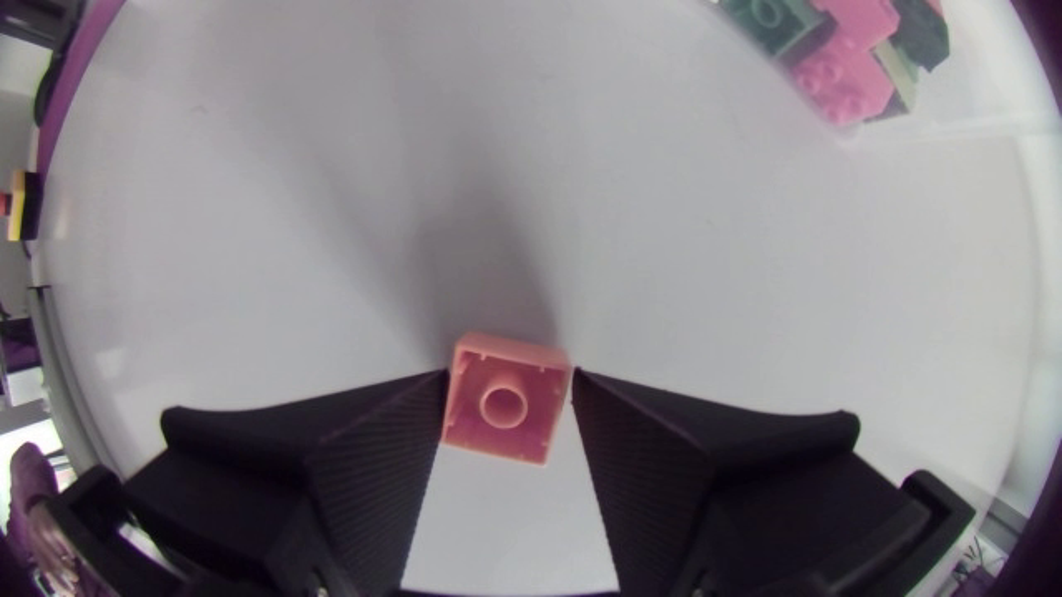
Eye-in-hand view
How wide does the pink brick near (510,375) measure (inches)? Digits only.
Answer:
1.4
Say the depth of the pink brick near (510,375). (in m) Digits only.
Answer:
0.115
